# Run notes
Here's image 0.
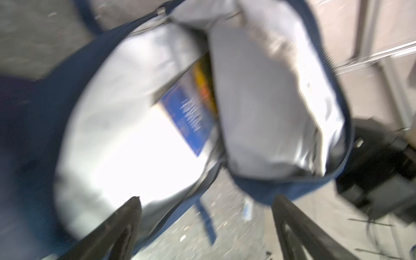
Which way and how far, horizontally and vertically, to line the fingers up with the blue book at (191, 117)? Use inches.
left 0.8, up 0.0
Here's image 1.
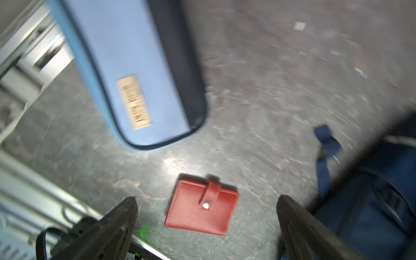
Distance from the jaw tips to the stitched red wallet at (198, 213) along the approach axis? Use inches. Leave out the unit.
3.3
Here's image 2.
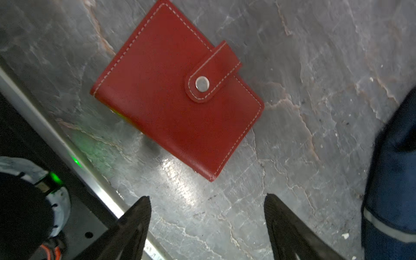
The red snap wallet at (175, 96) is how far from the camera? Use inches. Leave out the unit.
4.3
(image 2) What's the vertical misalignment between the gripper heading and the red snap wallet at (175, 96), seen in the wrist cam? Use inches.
up 2.2
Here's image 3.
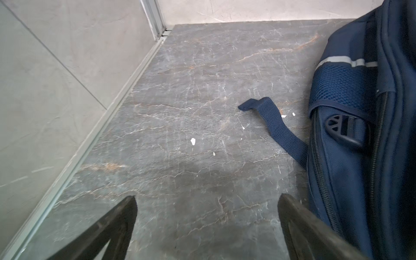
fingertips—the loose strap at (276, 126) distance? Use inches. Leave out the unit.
5.6
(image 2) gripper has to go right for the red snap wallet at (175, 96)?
Nope
